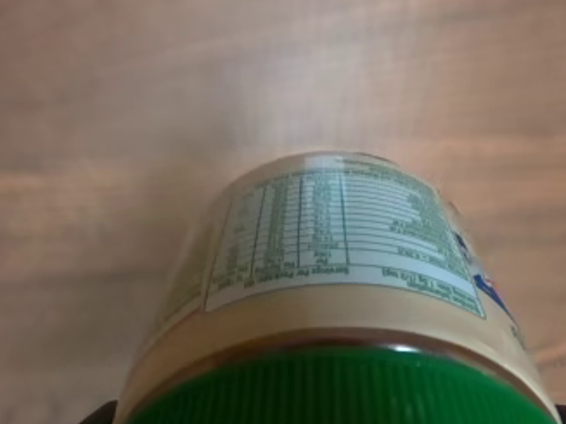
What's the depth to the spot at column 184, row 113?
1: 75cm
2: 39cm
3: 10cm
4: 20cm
2
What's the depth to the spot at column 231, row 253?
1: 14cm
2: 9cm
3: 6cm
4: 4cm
2
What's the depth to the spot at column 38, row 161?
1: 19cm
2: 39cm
2
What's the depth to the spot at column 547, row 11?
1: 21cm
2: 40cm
2
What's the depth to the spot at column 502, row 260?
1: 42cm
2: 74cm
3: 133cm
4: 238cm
1
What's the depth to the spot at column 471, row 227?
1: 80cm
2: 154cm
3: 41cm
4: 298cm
3
